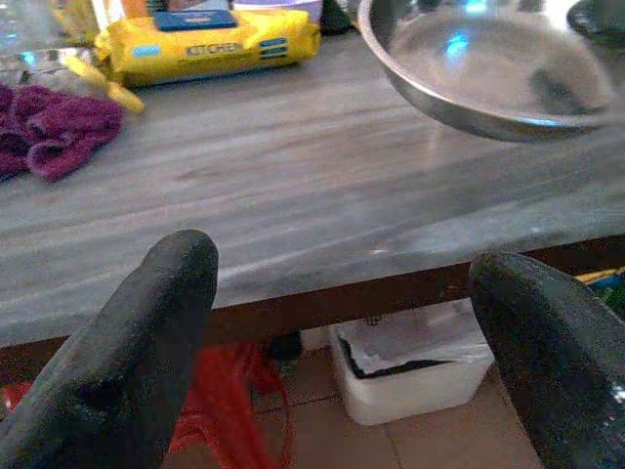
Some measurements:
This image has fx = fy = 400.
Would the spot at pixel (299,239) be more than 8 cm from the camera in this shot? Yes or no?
Yes.
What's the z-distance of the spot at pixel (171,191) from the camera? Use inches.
About 9.6 in.
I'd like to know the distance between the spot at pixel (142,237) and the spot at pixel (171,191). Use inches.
About 1.8 in.
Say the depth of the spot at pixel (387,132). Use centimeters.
About 29.2 cm.
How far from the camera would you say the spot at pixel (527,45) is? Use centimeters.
About 24.6 cm.
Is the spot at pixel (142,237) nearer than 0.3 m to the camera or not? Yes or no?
Yes.
